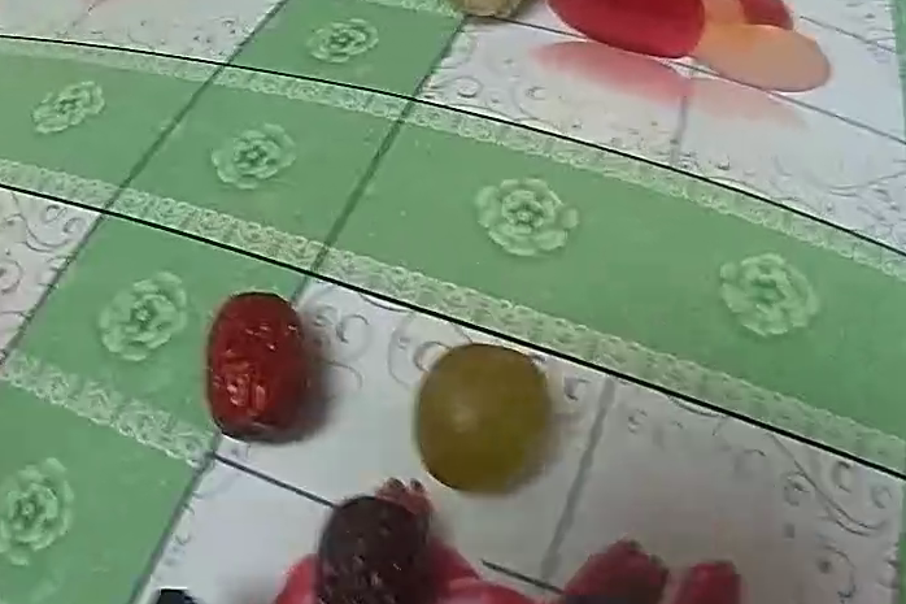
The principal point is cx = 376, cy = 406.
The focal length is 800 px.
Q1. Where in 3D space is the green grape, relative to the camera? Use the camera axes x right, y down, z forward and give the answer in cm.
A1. (1.8, 0.1, 13.2)

